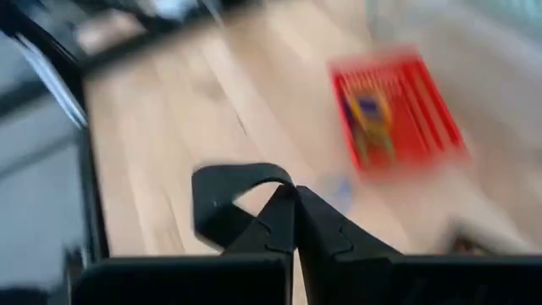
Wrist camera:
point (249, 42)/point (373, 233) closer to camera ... point (373, 233)
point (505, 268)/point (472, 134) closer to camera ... point (505, 268)
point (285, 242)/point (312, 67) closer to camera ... point (285, 242)
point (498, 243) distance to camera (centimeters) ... 27.5
